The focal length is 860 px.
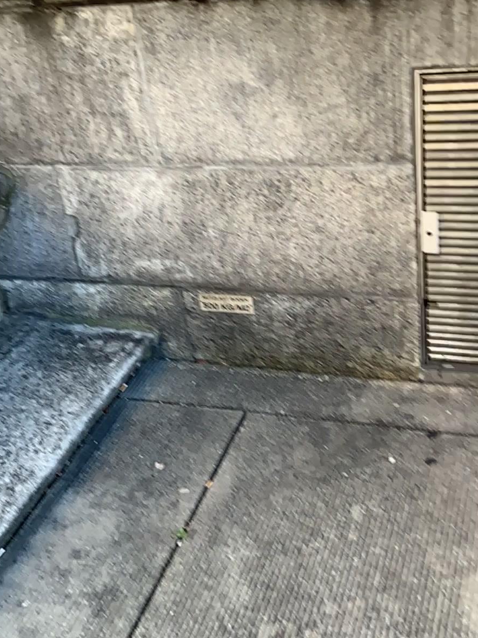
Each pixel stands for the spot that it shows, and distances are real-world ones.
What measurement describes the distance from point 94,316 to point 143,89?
827 millimetres

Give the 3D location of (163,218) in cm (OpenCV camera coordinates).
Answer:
(-23, -30, 258)

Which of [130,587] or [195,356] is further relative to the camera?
[195,356]

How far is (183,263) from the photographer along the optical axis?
2.64 metres

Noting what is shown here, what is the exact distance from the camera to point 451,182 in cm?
221

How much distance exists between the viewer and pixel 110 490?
2.34 metres

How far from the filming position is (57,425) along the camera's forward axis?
95.9 inches

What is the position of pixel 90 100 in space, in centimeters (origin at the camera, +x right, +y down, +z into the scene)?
(-43, -63, 245)

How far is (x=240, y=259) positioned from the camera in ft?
8.39

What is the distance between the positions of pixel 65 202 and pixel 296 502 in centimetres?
118

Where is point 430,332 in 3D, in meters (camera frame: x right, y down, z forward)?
(0.55, 0.04, 2.47)

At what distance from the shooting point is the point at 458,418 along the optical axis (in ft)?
7.98

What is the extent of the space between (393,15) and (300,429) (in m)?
1.15

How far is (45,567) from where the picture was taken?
2125 mm

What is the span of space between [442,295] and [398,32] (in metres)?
0.74

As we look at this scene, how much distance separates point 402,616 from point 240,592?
0.36 meters

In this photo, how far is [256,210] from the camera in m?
2.45

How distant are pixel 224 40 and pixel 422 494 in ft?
4.17

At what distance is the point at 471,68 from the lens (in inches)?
80.2
